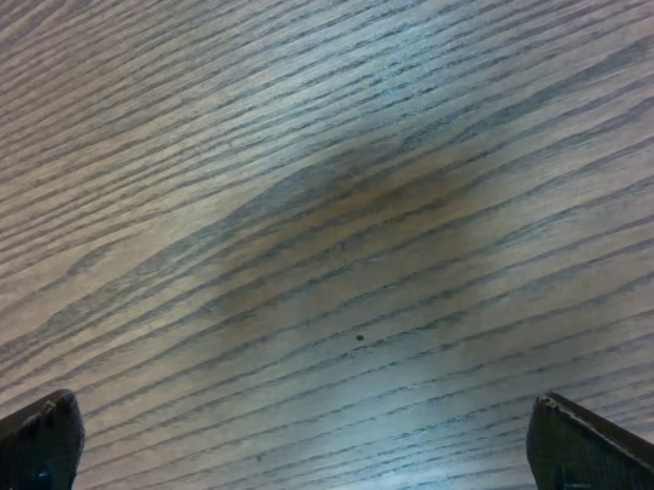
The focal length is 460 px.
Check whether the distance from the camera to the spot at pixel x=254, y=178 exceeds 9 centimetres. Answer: Yep
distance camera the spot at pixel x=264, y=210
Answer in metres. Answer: 0.162 metres
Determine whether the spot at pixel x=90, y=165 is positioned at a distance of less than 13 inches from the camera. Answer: Yep
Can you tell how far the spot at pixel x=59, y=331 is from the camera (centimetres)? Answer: 18.1 centimetres
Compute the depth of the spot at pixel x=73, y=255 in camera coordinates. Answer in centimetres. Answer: 17.4 centimetres
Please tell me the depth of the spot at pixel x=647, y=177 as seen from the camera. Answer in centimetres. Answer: 14.7 centimetres
